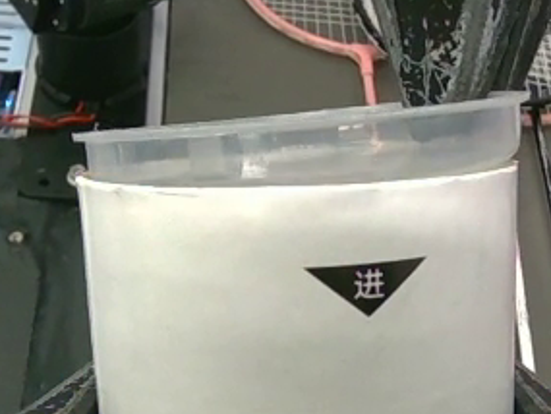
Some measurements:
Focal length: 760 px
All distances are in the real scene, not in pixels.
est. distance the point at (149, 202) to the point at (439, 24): 0.06 metres
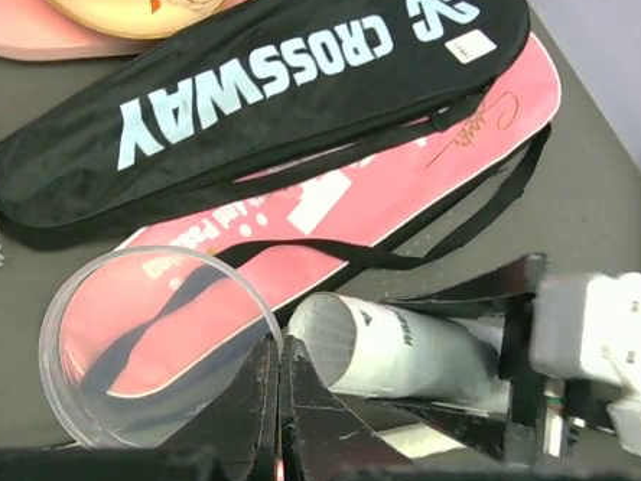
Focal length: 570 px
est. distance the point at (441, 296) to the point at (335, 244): 0.16 metres
